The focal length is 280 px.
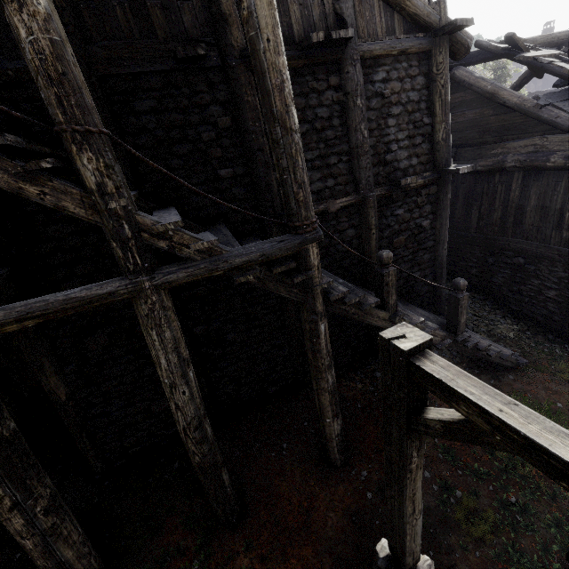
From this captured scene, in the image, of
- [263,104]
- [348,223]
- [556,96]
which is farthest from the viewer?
[556,96]

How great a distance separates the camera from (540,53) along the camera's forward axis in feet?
26.6

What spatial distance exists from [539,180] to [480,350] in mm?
5410

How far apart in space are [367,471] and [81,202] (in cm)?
691

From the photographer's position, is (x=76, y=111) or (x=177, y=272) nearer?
(x=76, y=111)

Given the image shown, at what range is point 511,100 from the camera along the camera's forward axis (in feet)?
26.9

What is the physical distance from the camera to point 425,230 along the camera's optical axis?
26.1ft

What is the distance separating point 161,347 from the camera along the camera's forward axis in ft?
12.7

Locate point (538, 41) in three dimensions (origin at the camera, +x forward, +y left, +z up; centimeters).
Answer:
(980, -875, 838)

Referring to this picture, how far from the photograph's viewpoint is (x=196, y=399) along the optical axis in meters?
4.34

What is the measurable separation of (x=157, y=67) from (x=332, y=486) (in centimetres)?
840

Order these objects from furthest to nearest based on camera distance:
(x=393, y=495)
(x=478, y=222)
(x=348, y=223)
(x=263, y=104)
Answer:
1. (x=478, y=222)
2. (x=348, y=223)
3. (x=263, y=104)
4. (x=393, y=495)

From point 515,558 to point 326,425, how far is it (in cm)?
339

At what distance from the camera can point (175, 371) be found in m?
4.02

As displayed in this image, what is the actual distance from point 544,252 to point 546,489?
6.28 metres

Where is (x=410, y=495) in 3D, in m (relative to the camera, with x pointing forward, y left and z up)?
(2.98, -1.32, -2.21)

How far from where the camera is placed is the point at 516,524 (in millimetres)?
4844

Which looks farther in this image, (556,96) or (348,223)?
(556,96)

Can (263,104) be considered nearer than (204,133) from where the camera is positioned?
Yes

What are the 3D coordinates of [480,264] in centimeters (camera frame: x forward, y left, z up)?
(1026, -707, 72)

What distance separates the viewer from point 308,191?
4.02 metres

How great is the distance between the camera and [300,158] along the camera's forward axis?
12.6 feet

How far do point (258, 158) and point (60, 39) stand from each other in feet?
11.1
